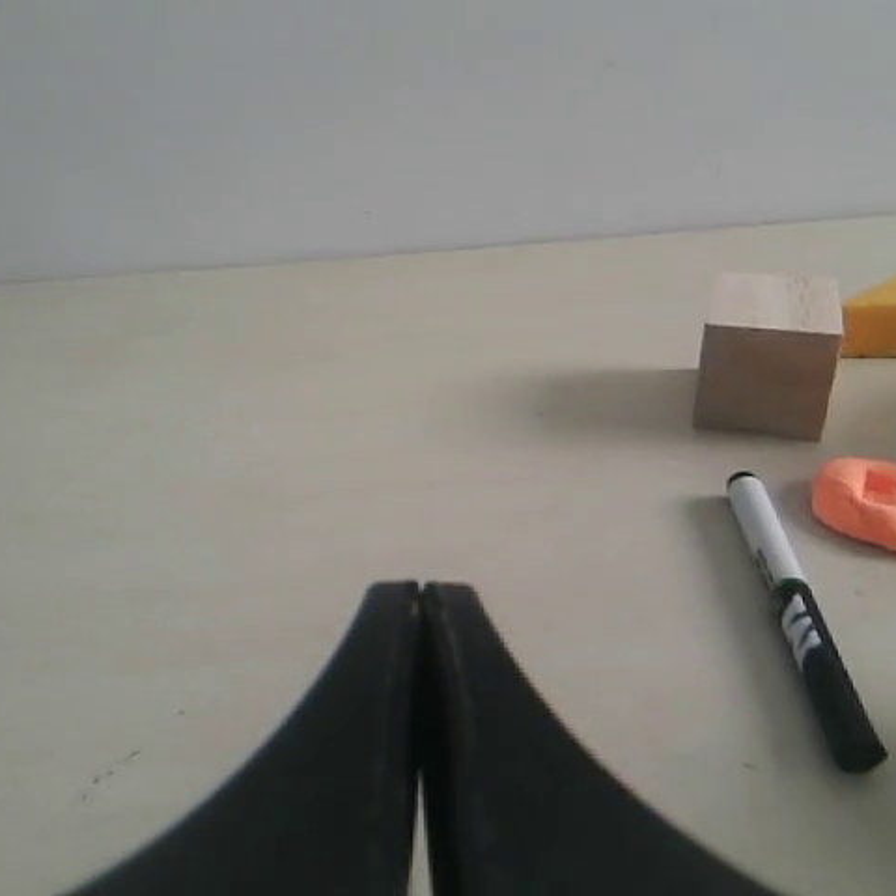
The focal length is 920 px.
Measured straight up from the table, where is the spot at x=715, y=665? 0.0 cm
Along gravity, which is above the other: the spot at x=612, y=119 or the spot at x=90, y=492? The spot at x=612, y=119
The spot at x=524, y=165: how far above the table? 5.8 cm
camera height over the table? 27.2 cm
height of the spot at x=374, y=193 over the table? 4.6 cm
